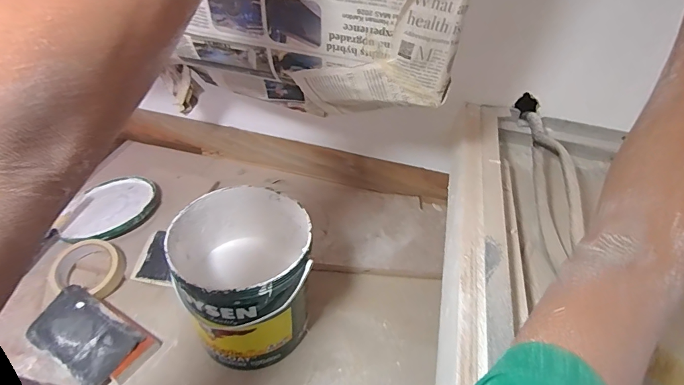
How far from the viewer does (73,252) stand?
0.62 m

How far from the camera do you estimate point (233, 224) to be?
564 mm

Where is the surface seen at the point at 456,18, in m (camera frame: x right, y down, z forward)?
(0.103, -0.155, 0.348)

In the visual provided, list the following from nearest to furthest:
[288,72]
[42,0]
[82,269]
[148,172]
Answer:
[42,0] → [288,72] → [82,269] → [148,172]

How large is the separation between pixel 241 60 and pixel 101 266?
1.406ft

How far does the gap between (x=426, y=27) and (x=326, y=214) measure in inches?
18.34

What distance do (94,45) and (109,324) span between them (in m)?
0.47

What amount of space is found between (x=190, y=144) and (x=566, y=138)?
733 millimetres

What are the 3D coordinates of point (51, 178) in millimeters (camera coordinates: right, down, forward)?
(-144, -7, 203)

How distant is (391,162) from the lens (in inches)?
31.36

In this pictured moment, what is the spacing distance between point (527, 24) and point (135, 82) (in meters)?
0.56

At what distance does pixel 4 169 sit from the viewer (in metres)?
0.18

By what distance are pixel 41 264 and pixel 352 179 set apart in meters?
0.55

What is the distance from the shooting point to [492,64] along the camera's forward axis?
621 mm

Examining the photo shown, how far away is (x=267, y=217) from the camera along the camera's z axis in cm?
57.2

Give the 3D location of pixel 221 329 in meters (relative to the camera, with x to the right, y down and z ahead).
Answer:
(-0.144, 0.165, 0.474)

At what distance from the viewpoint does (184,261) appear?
1.712 feet

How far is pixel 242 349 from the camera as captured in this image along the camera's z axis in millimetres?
509

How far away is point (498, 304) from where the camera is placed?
373 mm

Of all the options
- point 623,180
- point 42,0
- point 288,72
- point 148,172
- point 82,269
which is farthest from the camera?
point 148,172

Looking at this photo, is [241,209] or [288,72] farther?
[241,209]

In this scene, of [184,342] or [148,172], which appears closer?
[184,342]

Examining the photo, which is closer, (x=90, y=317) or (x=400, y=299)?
(x=90, y=317)
